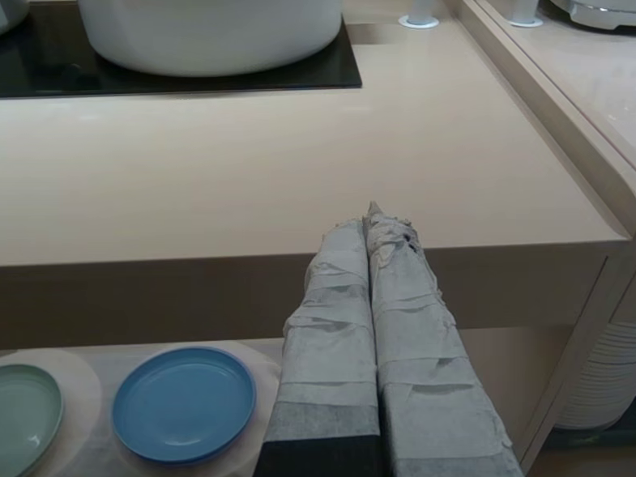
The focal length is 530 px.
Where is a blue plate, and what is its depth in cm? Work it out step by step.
Location: (185, 397)
Opposite edges: (113, 405), (253, 405)
Span in pixels = 253 - 113 = 140 px
Real span ≈ 19.2 cm
Depth = focal length · real span / span in pixels = 530 · 19.2 / 140 = 72.7 cm
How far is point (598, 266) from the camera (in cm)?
38.9
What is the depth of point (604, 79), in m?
0.587
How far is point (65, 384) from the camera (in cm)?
75.9
